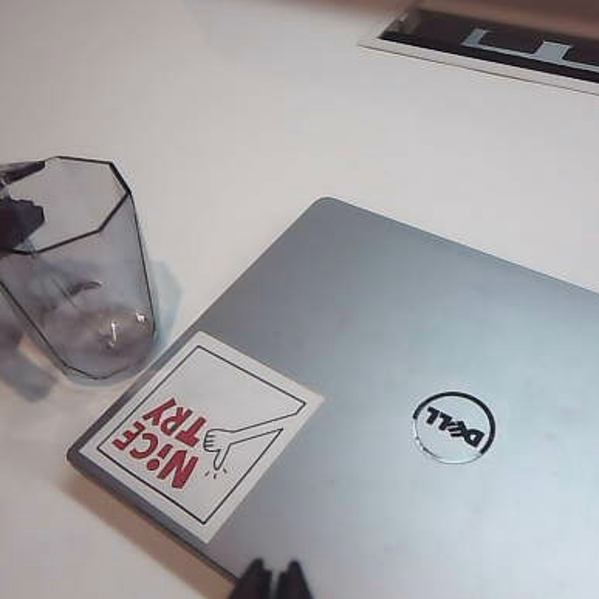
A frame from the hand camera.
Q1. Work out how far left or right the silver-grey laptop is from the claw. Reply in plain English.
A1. It comes to 3.8 inches right.

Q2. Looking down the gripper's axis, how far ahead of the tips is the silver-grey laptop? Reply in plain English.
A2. Still 6.7 inches.

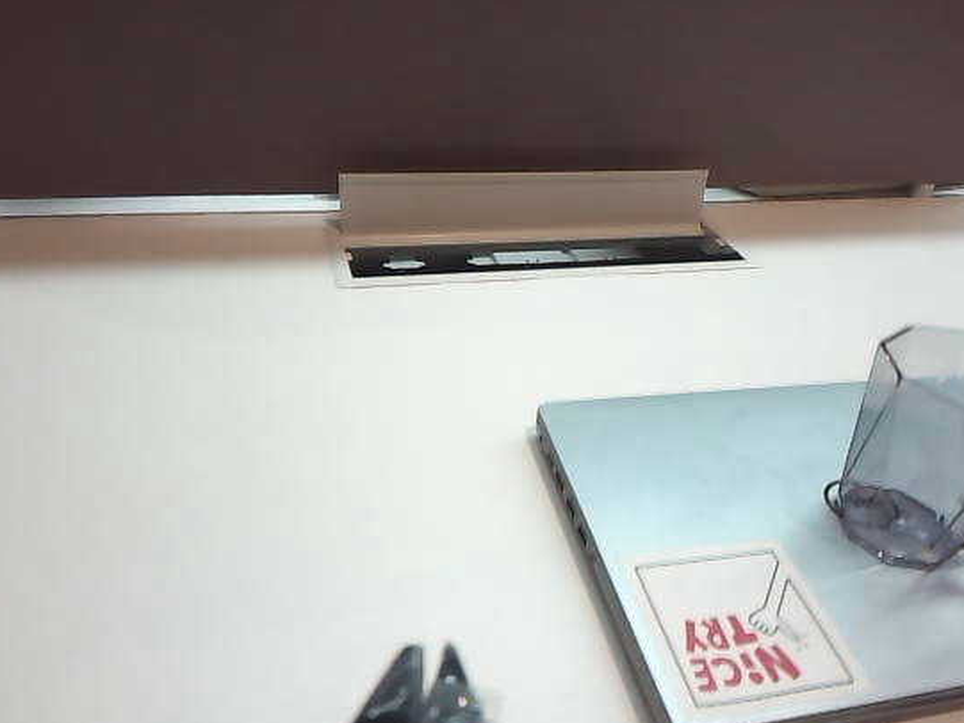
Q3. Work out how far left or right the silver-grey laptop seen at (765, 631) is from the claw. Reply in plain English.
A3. It comes to 5.0 inches right.

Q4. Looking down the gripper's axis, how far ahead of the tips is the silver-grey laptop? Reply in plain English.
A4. Still 8.0 inches.

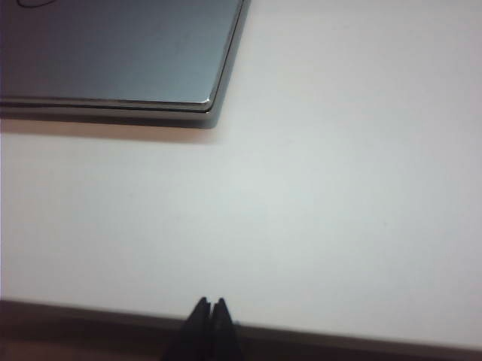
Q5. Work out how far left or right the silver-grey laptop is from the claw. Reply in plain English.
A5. It comes to 2.5 inches left.

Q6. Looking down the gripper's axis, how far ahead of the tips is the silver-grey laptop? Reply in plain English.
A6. Still 6.0 inches.

